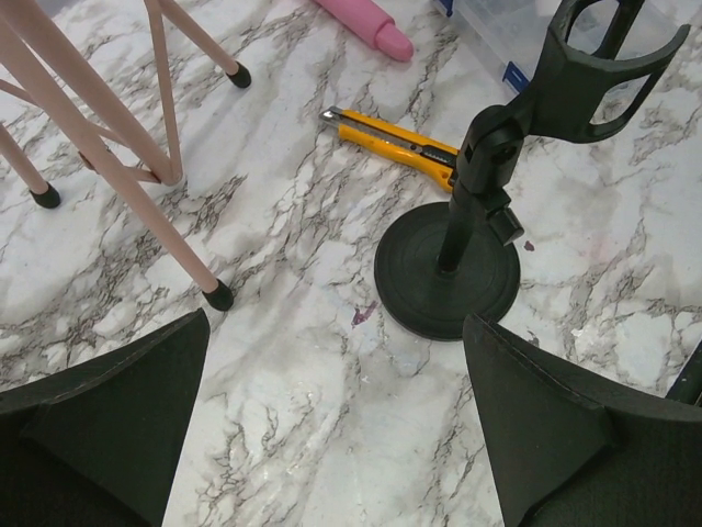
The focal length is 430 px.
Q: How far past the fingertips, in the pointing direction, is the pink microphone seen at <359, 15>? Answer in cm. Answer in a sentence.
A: Only counting the approach direction, the pink microphone seen at <359, 15> is forward of the fingertip plane by 37.4 cm.
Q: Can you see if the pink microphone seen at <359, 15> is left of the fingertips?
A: No
